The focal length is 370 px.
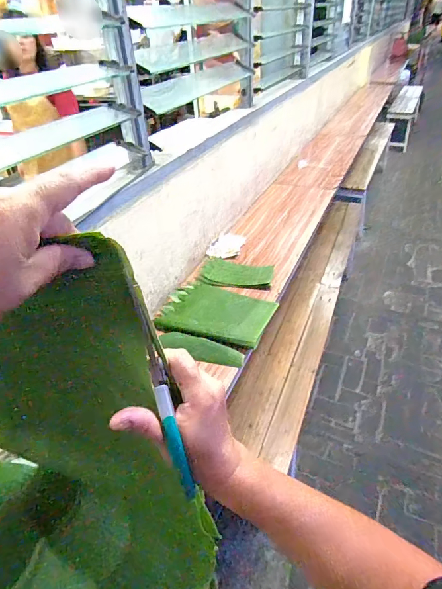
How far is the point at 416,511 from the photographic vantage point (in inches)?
54.89

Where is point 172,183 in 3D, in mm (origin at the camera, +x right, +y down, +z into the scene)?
(-139, -316, 1060)

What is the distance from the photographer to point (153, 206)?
3.351ft

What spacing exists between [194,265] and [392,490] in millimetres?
1166

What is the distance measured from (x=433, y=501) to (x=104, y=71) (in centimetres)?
183.1

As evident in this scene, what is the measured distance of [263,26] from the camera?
212.6cm

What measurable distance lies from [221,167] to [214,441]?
3.554ft

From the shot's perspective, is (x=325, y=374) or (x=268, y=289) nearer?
(x=268, y=289)

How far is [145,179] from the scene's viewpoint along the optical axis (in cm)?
97.3

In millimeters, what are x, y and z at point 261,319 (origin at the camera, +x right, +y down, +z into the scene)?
(112, 70, 1019)

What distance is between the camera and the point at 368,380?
5.883 feet

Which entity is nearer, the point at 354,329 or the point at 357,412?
the point at 357,412

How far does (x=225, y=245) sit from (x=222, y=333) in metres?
0.475

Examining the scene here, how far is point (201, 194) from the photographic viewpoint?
1189 mm

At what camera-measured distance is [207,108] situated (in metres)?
2.597

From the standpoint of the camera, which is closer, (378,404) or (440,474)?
(440,474)

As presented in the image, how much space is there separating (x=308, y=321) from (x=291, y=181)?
2.437 ft

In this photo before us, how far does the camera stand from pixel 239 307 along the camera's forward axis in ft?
3.524

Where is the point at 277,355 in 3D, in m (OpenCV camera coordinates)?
(0.219, 0.235, 1.442)

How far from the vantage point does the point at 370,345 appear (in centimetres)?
204.8

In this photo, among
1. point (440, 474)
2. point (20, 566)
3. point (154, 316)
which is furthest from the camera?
point (440, 474)

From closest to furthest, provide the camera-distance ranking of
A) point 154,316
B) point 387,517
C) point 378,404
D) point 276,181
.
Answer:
point 154,316, point 387,517, point 378,404, point 276,181

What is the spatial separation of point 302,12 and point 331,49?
28.45 inches
